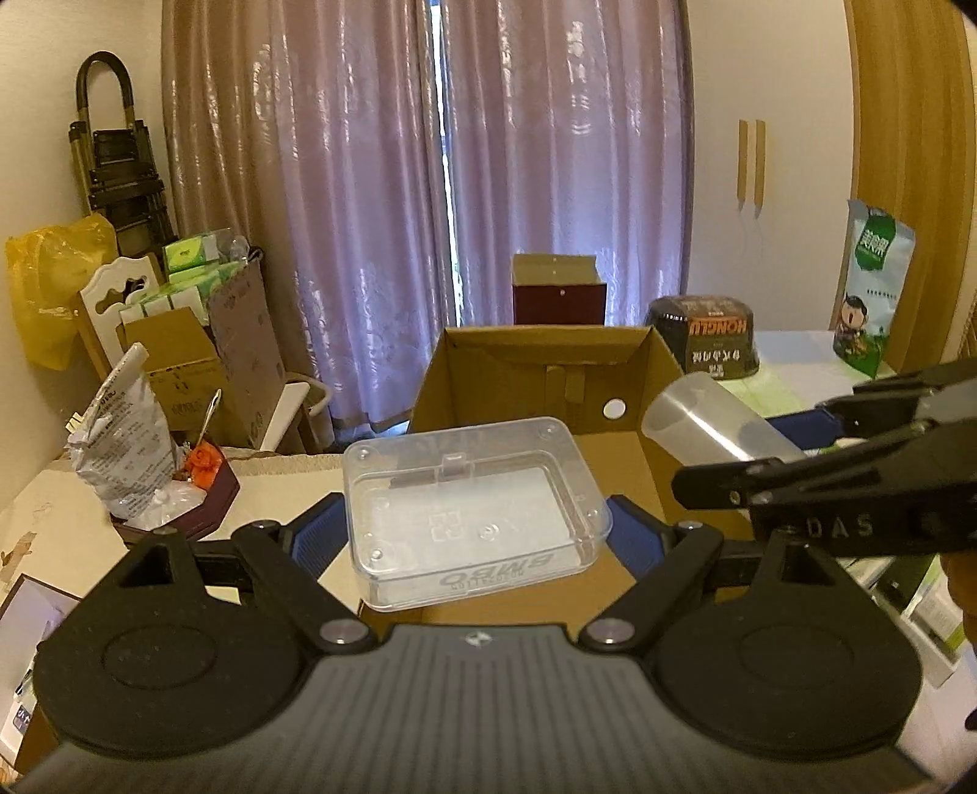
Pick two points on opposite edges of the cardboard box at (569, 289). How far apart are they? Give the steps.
Actual size: about 10.6 cm
Endpoints: (513, 289), (606, 289)
Size in pixels = 606 - 513 = 93 px
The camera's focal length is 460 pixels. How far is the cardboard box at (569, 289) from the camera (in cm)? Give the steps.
Depth = focal length * actual size / size in pixels = 460 * 10.6 / 93 = 52.4 cm
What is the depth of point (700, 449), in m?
0.17
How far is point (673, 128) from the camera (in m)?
1.21
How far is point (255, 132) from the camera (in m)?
1.27
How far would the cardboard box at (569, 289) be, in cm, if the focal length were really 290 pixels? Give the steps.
Depth = focal length * actual size / size in pixels = 290 * 10.6 / 93 = 33.1 cm
